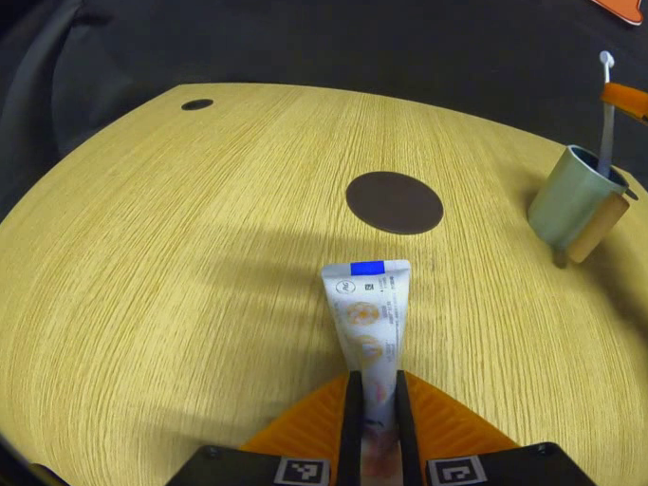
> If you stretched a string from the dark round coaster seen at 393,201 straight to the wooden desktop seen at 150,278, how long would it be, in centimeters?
22.4 centimeters
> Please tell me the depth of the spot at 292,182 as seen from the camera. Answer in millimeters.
Its depth is about 290 millimeters.
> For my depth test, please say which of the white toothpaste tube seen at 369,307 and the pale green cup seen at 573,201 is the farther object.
The pale green cup is more distant.
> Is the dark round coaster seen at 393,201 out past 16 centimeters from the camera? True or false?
True.
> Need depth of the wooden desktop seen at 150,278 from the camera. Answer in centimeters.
The depth is 20.0 centimeters.
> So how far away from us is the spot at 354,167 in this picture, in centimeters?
The spot at 354,167 sits about 31.8 centimeters away.
